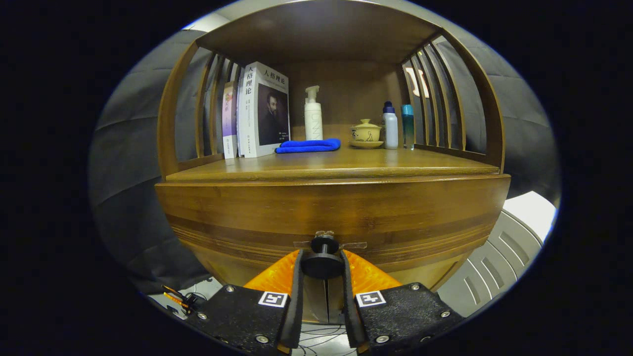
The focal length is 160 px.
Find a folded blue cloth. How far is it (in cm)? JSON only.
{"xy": [309, 146], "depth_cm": 34.0}
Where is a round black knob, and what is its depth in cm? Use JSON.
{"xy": [322, 264], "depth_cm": 11.6}
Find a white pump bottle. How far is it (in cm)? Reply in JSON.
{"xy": [313, 116], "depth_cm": 37.1}
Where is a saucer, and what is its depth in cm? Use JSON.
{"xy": [367, 144], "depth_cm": 35.6}
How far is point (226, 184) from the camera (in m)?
0.154
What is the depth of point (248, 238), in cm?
16.6
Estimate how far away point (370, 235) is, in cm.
14.8
